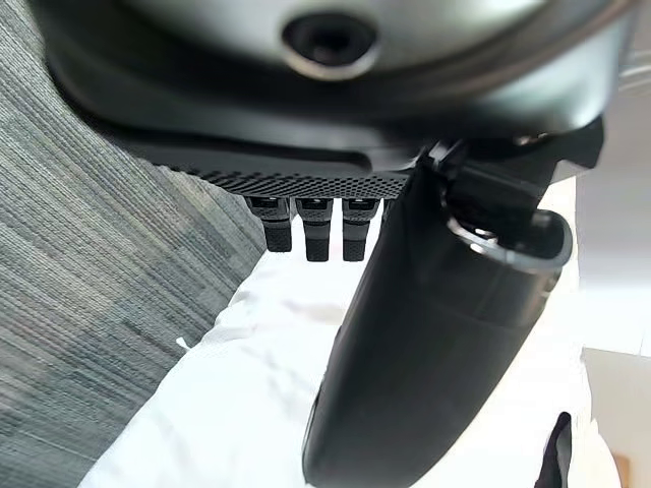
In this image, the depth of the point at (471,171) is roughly 0.06 meters.
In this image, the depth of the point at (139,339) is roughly 0.65 meters.
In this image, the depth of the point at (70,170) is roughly 0.55 meters.
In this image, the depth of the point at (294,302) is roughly 0.32 meters.
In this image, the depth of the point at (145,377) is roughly 0.66 meters.
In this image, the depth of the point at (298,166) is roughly 0.06 meters.
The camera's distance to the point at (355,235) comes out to 0.17 meters.
